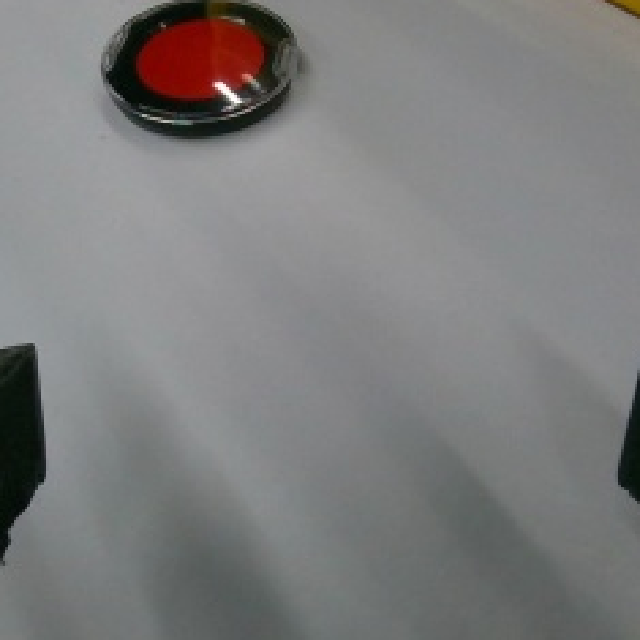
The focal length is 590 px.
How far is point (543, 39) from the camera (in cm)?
19.5
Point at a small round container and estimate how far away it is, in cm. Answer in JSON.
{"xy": [202, 55], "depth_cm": 18.5}
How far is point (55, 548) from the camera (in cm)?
11.6
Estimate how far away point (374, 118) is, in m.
0.178
